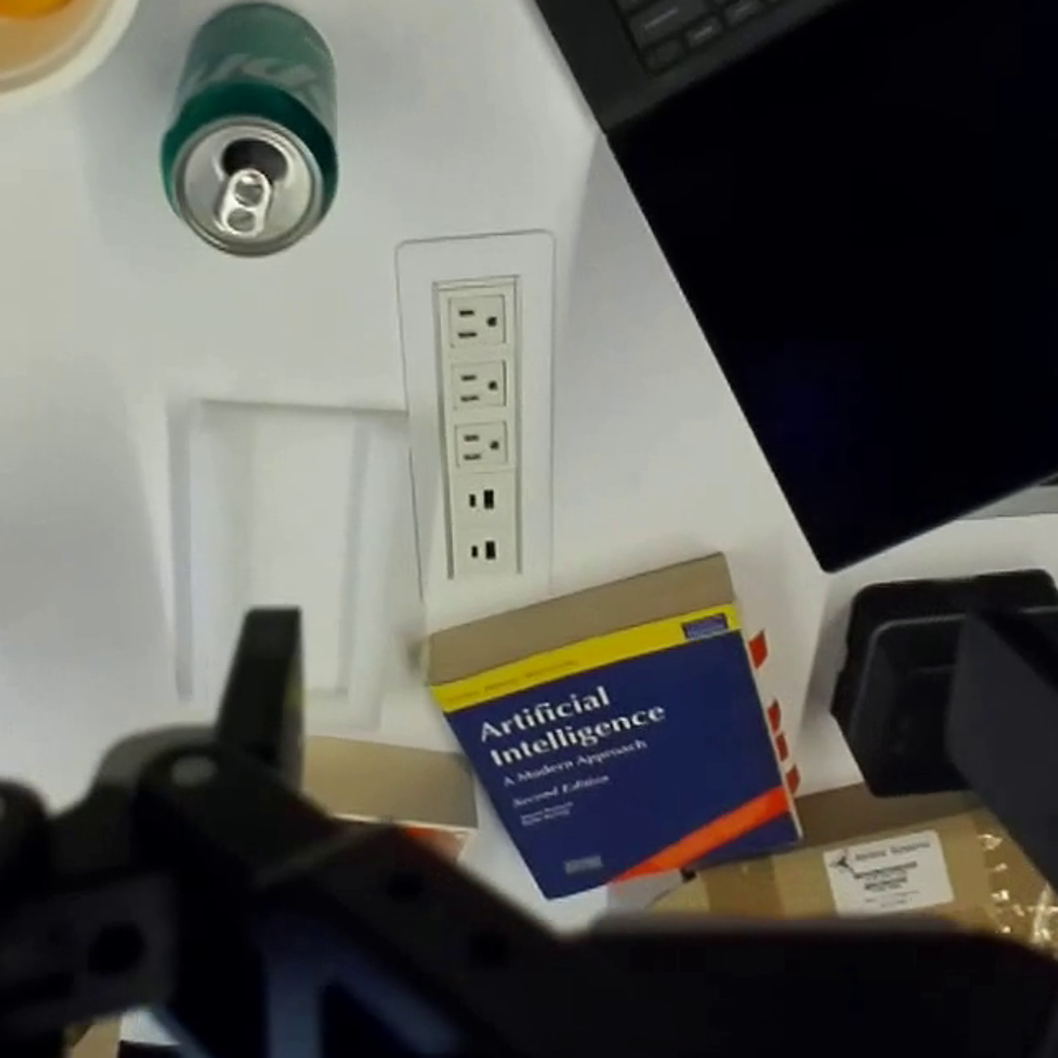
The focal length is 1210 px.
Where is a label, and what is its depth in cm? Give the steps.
Pixel: (890, 879)
Opposite edges: (830, 888), (945, 865)
Size in pixels = sqrt((945 - 830)**2 + (888 - 865)**2) = 117 px
True size ~ 7.5 cm
Depth = focal length * true size / size in pixels = 1210 * 7.5 / 117 = 77.6 cm
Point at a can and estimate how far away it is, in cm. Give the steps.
Pixel: (254, 122)
Opposite edges: (168, 129), (334, 129)
Size in pixels = 334 - 168 = 166 px
True size ~ 5.9 cm
Depth = focal length * true size / size in pixels = 1210 * 5.9 / 166 = 43.0 cm
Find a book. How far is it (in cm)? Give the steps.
Pixel: (612, 723)
Opposite edges: (475, 778), (760, 698)
Size in pixels = sqrt((760 - 475)**2 + (778 - 698)**2) = 296 px
True size ~ 18.3 cm
Depth = focal length * true size / size in pixels = 1210 * 18.3 / 296 = 74.8 cm
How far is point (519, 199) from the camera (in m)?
0.571
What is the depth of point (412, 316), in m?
0.605
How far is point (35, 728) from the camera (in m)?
0.781
